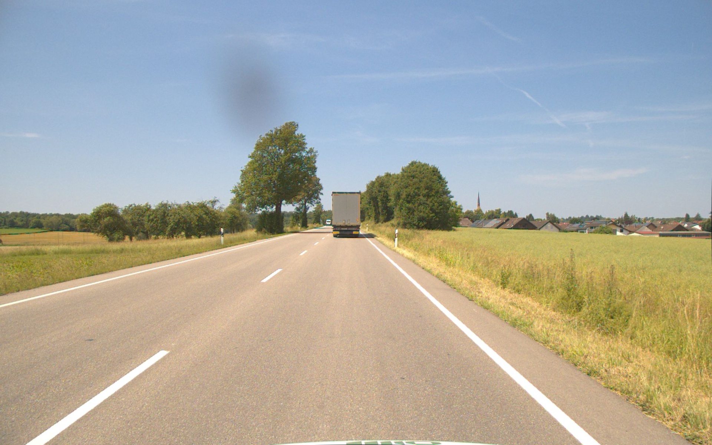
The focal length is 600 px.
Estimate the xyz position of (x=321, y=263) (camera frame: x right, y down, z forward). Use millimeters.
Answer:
(-1440, 1540, 21535)

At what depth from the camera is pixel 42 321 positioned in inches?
357

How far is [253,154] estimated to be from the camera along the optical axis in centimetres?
7603

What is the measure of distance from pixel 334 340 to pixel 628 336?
4860 mm

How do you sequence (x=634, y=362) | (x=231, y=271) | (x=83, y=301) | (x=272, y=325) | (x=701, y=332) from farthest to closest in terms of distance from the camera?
(x=231, y=271)
(x=83, y=301)
(x=272, y=325)
(x=701, y=332)
(x=634, y=362)

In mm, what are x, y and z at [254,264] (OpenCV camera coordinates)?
(-3792, 1524, 21093)

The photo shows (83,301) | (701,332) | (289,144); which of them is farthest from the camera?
(289,144)

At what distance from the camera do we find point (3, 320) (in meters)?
9.08

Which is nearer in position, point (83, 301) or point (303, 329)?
point (303, 329)

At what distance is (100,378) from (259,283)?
8889mm

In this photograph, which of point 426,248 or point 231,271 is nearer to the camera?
point 231,271

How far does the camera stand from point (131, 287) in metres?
13.7

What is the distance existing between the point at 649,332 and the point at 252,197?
65558 mm

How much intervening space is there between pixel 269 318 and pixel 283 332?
4.25 feet

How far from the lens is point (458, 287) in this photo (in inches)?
553

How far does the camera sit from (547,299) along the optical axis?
529 inches

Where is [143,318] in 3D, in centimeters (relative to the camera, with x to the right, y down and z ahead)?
(-340, 148, 934)

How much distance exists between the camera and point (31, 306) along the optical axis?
1055 cm

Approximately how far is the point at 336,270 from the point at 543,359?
12.5m

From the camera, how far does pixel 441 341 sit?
7840 millimetres

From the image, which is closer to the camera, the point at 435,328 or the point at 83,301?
the point at 435,328

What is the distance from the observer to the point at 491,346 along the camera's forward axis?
24.3 ft

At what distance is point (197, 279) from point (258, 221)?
61724mm
